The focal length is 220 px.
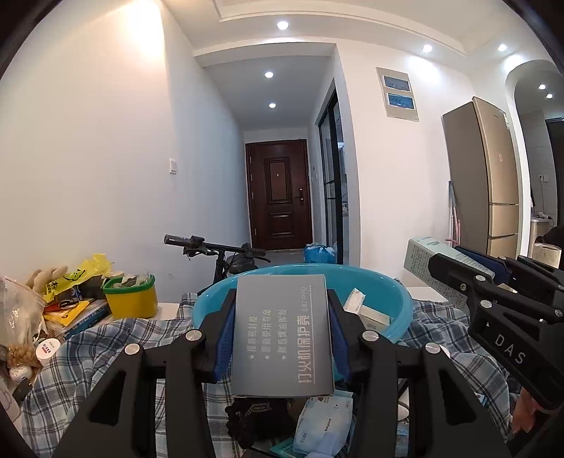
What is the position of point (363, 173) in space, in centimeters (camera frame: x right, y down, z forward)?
(60.1, -47.4, 146.5)

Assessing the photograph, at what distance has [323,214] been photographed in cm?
333.2

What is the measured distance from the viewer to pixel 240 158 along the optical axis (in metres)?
3.514

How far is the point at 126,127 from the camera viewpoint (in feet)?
2.369

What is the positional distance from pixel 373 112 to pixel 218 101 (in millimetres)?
1779

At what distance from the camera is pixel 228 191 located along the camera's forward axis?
8.872 ft

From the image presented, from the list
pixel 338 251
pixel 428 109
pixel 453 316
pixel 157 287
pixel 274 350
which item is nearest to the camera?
pixel 274 350

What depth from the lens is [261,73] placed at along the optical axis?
6.199ft

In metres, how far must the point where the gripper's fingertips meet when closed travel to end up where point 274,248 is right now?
4.223

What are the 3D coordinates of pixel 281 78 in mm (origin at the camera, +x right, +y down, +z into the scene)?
(-7, -1852, 2012)

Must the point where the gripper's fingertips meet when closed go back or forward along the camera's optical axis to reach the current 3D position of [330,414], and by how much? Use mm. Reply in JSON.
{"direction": "forward", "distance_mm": 28}

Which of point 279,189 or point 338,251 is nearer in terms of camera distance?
point 338,251

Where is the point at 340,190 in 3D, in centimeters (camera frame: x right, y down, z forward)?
(70.3, -57.4, 248.3)

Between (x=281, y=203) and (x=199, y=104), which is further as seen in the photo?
(x=281, y=203)

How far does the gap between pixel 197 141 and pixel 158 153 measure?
2.257ft

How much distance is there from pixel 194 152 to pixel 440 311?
183.6 cm

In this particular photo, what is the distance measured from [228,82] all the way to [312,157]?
82.76 inches

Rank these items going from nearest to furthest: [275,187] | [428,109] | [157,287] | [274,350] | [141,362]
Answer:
[141,362] < [274,350] < [157,287] < [428,109] < [275,187]

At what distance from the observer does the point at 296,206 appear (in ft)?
13.778

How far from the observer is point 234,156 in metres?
3.074

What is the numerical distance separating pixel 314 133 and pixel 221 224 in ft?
7.085

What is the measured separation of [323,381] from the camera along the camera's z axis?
0.079 metres

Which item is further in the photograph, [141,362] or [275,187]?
[275,187]

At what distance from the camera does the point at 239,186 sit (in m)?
3.375

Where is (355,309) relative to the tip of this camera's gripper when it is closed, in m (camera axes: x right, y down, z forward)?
(0.096, 0.058, 0.131)

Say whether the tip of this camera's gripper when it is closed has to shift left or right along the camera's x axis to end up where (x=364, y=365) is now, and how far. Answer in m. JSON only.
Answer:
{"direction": "right", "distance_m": 0.030}

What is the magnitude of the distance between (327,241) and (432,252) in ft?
10.621
